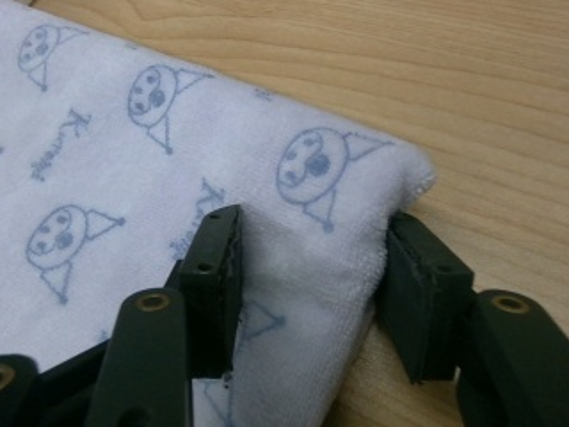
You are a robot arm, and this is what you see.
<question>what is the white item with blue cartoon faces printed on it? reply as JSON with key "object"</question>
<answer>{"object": "towel"}</answer>
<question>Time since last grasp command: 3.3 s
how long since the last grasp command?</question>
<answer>3.3 s</answer>
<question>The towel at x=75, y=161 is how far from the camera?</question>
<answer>about 0.118 m</answer>
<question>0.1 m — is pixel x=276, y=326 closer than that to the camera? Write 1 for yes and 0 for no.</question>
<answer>1</answer>
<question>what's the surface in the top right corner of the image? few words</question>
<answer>light wood-grain tabletop</answer>
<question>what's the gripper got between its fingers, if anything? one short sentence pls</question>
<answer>The corner end of a folded white towel is between the gripper's fingers.</answer>
